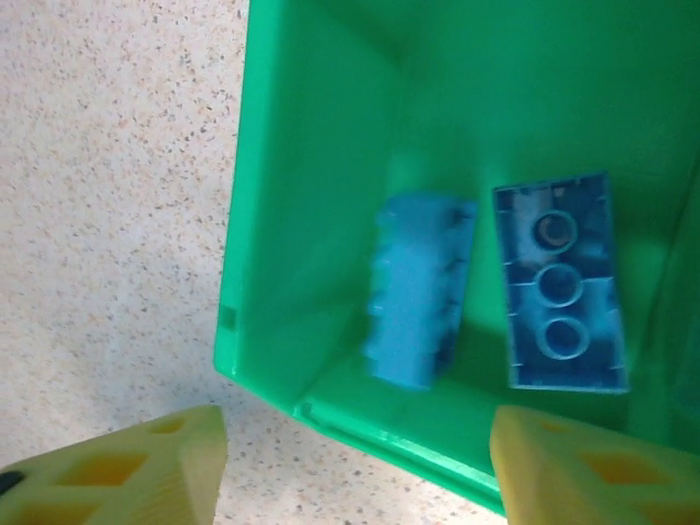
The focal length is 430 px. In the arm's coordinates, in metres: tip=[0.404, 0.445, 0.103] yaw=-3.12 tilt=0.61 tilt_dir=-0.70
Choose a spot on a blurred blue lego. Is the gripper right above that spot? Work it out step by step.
Blurred blue lego: at (416, 289)
Spot straight below the gripper: (435, 360)
Gap right in the image ≈ -0.004 m
Gap up in the image ≈ 0.025 m
Image right, in the arm's axes = (cos(yaw), sin(yaw)) = (cos(-3.12), sin(-3.12)) = (-1.000, -0.022)
Image up, in the arm's axes = (-sin(yaw), cos(yaw)) = (0.022, -1.000)
Move = gap right × image right + gap up × image up = -0.004 × (-1.000, -0.022) + 0.025 × (0.022, -1.000) = (0.005, -0.025) m
Goal = tip + move = (0.404, 0.445) + (0.005, -0.025) = (0.409, 0.420) m
Length of the move = √(0.005² + (-0.025)²) = 0.025 m
Lined up (within 0.02 m)? 0.025 ≥ 0.02, so no
